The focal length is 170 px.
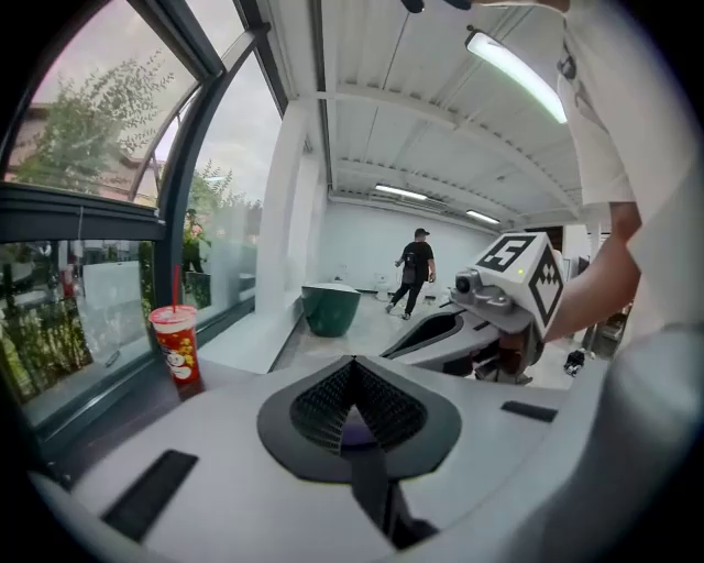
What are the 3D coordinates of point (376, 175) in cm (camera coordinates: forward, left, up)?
(298.3, -46.9, 204.3)

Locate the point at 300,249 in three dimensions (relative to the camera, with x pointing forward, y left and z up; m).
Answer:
(2.266, 0.737, 0.408)

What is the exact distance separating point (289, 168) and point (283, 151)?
0.19 meters

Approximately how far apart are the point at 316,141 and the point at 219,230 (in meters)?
1.82

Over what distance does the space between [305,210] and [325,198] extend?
65.81 inches

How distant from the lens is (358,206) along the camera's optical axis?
4.20m

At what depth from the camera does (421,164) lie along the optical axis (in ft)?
8.61

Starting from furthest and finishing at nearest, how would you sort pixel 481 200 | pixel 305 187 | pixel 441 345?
pixel 481 200
pixel 305 187
pixel 441 345

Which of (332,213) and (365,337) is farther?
(332,213)

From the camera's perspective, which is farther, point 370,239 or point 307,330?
point 370,239

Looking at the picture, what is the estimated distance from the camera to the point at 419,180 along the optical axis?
3.09 m

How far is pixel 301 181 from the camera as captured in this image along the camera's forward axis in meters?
2.11

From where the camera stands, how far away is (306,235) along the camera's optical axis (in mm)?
2264

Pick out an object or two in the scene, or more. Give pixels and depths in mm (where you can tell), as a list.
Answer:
- walking person (414,269)
- straw (175,288)
- dark green bin (331,309): 1869 mm

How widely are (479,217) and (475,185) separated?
1.67 meters

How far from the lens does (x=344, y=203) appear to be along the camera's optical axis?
417.2cm

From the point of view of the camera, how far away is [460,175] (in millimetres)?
2665

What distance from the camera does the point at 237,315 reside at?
3.915 ft
